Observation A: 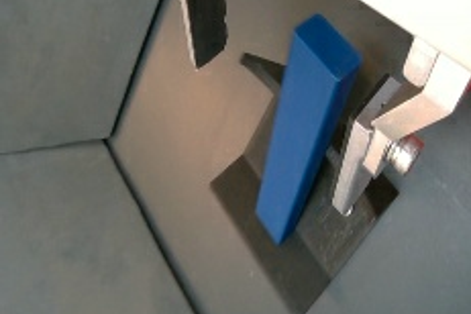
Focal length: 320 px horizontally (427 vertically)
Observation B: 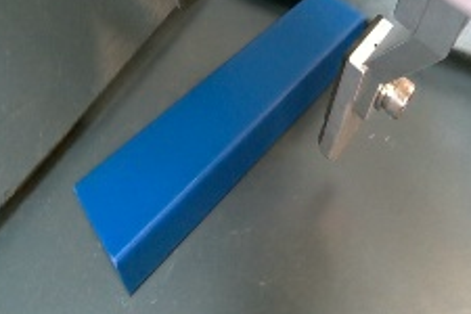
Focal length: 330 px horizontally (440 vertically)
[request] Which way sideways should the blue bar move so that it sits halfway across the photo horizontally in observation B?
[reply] right
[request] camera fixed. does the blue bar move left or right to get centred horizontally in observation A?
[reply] left
